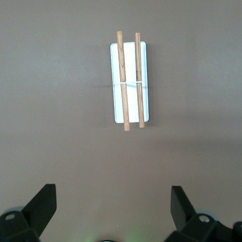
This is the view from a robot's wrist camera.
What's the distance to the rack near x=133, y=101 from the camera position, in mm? 607 millimetres.
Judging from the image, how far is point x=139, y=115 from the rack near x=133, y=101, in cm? 9.9 centimetres.
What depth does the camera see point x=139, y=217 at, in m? 0.675 metres.
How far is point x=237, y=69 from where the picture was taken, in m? 0.581 metres.
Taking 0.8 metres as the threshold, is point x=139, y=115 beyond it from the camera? No.
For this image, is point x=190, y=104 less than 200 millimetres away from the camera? No.
